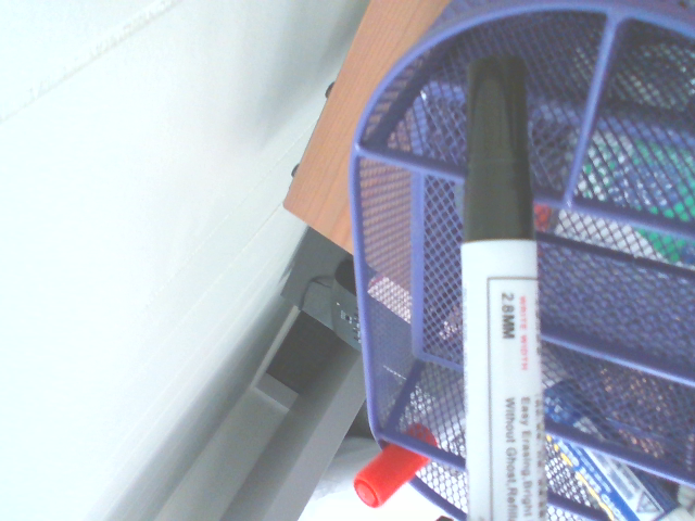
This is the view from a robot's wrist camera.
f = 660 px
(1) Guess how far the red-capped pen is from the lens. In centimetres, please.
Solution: 24.4 cm
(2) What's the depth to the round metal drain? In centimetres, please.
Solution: not in view
